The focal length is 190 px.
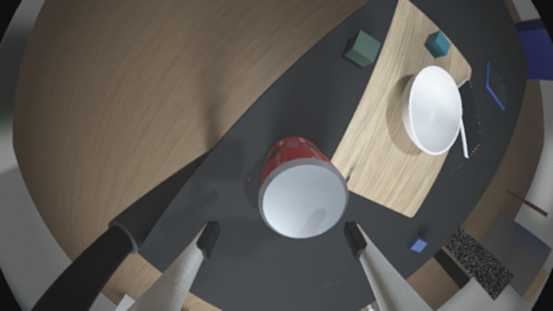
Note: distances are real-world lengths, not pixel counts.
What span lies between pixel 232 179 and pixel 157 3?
50.06 inches

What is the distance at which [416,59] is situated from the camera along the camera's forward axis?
0.667 ft

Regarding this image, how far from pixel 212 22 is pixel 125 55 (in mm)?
630

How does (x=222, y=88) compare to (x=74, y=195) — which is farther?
(x=74, y=195)

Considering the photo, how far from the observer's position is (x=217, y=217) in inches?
10.56

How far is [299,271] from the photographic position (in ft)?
0.98

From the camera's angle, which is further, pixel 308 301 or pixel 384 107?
pixel 308 301

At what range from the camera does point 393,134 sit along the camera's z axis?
0.23 m

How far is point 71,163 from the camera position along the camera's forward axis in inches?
38.10

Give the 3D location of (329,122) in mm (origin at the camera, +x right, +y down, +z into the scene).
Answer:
(69, -43, 232)

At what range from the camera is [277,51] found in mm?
809

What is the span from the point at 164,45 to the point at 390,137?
1136 mm

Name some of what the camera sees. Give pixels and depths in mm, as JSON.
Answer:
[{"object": "block", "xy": [362, 48], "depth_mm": 178}, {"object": "phone", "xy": [468, 118], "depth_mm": 215}, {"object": "bowl", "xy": [432, 110], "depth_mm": 218}, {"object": "can", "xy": [301, 190], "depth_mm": 136}]

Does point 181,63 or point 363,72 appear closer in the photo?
point 363,72

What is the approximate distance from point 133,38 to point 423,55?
1.39 m

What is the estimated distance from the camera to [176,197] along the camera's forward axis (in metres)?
0.26

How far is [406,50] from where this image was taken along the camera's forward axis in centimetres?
20.1

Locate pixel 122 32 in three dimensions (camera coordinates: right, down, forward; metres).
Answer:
(-1.033, -0.824, 0.733)
